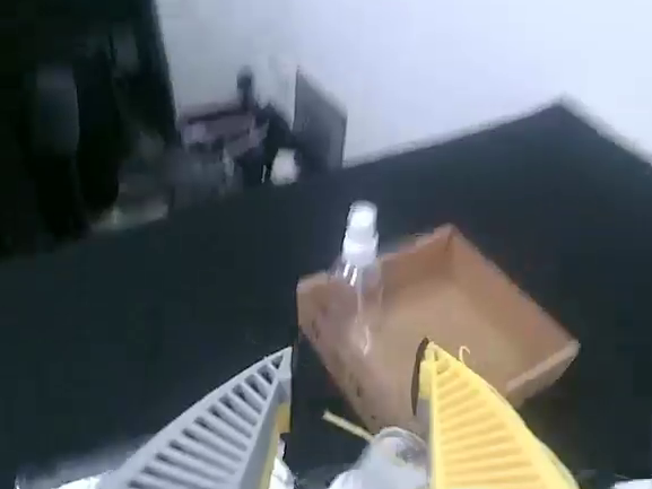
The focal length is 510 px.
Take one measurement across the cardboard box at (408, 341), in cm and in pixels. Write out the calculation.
Actual size ≈ 17.3 cm
Endpoints: (329, 372), (528, 297)
Size in the image = √((528 − 329)² + (372 − 297)²) = 213 px
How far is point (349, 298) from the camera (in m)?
0.419
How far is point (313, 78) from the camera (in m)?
1.415
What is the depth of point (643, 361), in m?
0.444
